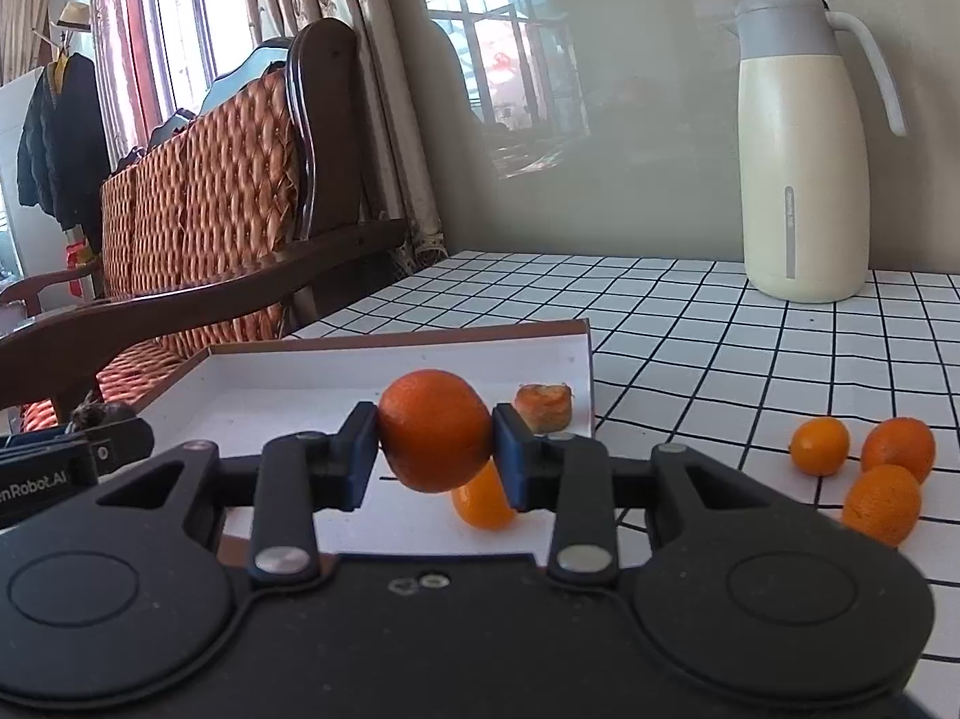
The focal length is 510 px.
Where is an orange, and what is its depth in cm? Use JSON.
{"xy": [434, 422], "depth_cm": 12.4}
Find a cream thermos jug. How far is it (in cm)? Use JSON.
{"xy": [800, 132], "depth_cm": 32.8}
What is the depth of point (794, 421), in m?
0.244
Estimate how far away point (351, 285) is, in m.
0.732
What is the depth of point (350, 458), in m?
0.097
